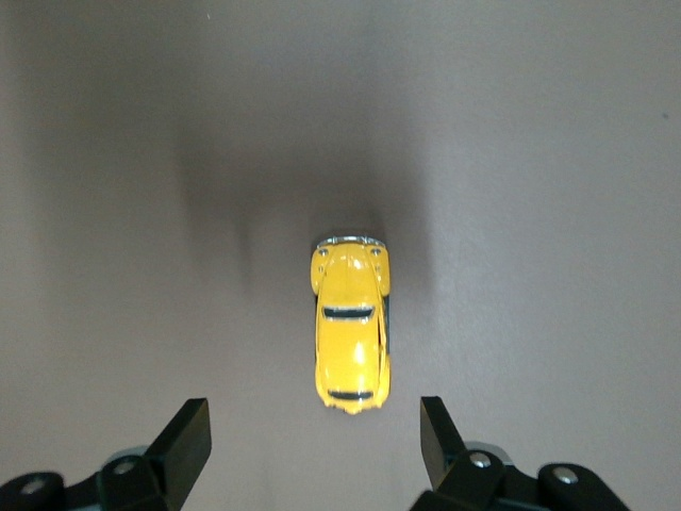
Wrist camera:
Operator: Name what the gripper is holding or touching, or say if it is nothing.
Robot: Nothing
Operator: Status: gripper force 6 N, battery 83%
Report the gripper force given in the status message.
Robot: 6 N
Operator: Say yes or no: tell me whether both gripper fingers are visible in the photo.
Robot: Yes
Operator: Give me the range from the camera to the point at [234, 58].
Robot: approximately 249mm
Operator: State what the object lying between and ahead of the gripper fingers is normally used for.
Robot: Playing with or collecting
